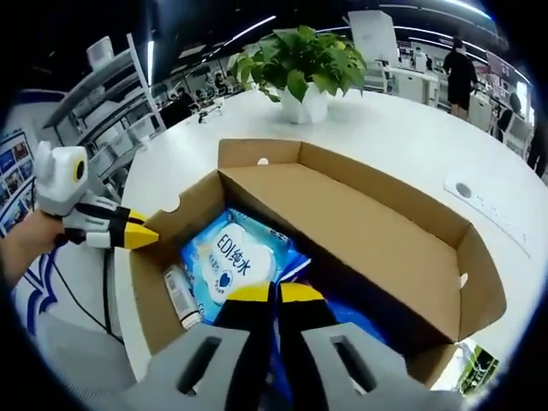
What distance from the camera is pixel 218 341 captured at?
2.01 inches

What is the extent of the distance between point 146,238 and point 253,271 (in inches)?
5.54

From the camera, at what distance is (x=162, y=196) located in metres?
0.40

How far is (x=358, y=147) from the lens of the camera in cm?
34.6

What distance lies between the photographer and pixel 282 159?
29.2cm

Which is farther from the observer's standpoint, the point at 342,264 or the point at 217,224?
the point at 217,224

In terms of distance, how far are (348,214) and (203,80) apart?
6.69 m

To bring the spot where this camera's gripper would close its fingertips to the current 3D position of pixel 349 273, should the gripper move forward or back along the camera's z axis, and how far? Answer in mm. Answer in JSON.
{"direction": "back", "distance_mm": 26}

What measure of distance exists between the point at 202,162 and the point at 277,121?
0.932 feet

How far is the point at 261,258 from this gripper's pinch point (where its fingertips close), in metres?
0.03

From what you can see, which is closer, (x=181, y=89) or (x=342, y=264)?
(x=342, y=264)

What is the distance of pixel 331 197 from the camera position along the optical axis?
7.66 inches

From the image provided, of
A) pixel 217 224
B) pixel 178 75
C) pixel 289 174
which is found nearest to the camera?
pixel 217 224

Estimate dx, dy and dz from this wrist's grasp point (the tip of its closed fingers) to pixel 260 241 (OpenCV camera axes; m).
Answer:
(-0.023, -0.021, 0.027)

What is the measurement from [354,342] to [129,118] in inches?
155.48

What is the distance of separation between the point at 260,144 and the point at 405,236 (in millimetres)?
222

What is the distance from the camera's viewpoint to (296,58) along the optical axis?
326 millimetres

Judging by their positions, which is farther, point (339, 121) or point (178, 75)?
point (178, 75)

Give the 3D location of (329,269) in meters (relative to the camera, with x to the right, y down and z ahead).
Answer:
(0.039, 0.047, 0.118)

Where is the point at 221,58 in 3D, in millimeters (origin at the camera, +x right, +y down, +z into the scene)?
(-1847, -4995, 4580)

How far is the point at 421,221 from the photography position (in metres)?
0.17

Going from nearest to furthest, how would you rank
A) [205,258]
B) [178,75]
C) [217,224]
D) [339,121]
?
[205,258] → [217,224] → [339,121] → [178,75]

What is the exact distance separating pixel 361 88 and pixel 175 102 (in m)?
2.66

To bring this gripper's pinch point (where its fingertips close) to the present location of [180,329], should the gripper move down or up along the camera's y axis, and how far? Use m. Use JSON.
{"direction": "down", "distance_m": 0.077}

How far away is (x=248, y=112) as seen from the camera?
29.81 inches

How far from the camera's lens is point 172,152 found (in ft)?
2.11

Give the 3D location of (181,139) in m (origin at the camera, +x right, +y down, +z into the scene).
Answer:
(-0.452, -0.302, 0.752)
